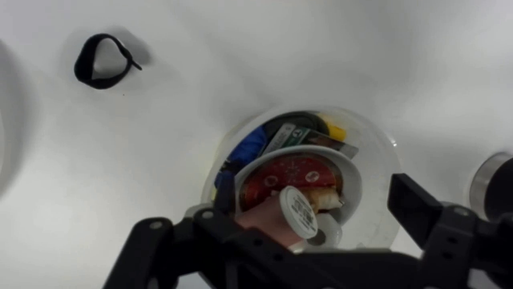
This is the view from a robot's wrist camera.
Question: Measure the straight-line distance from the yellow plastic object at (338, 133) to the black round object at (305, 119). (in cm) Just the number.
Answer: 3.0

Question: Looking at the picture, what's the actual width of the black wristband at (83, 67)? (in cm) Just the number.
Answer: 3.2

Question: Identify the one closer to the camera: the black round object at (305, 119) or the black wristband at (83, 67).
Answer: black wristband

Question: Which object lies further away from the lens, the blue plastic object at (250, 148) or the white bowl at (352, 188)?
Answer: white bowl

